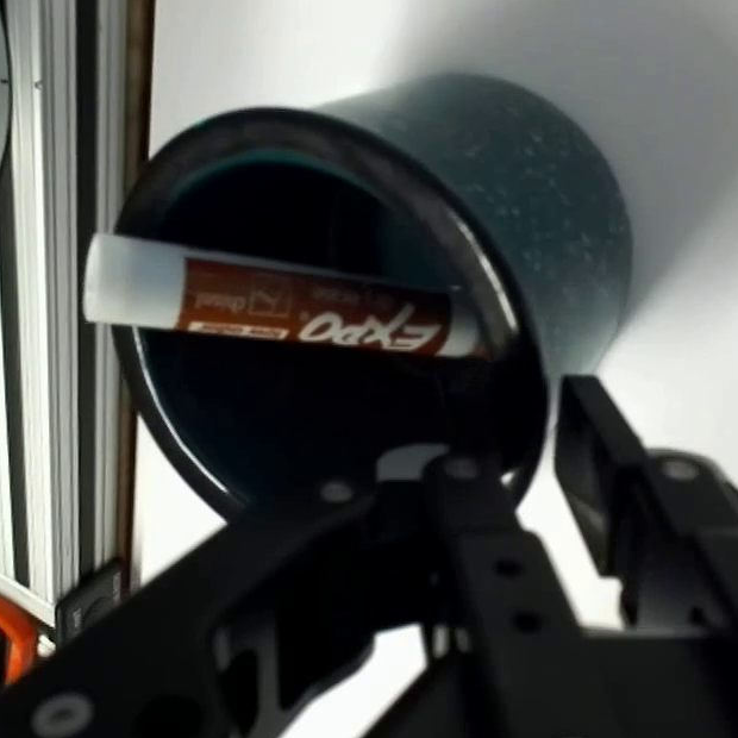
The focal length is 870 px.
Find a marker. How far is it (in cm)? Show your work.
Location: (287, 291)
Opposite edges: (285, 342), (293, 265)
Apparent size = √((293 − 285)² + (342 − 265)²) = 77 px
Physical size ≈ 1.7 cm
Depth = focal length × physical size / apparent size = 870 × 1.7 / 77 = 19.2 cm
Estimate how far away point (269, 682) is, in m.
0.11
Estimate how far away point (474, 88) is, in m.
0.22
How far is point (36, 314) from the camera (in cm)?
29.7
